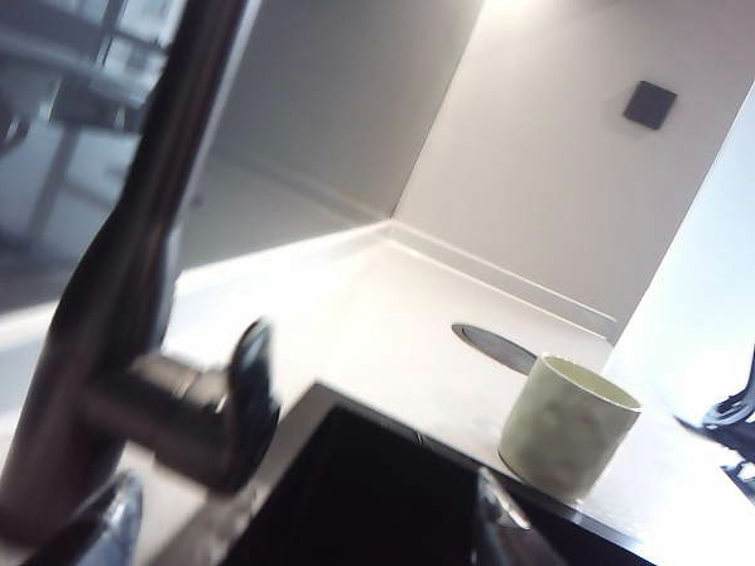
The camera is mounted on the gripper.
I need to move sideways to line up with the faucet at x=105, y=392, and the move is 8.3 centimeters left.
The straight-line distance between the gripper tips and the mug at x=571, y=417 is 40.9 centimeters.
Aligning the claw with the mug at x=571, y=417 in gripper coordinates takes 17.2 centimeters right and 24.7 centimeters down.
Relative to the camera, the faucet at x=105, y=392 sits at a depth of 20.5 centimeters.
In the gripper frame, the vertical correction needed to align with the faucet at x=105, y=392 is 6.0 centimeters down.
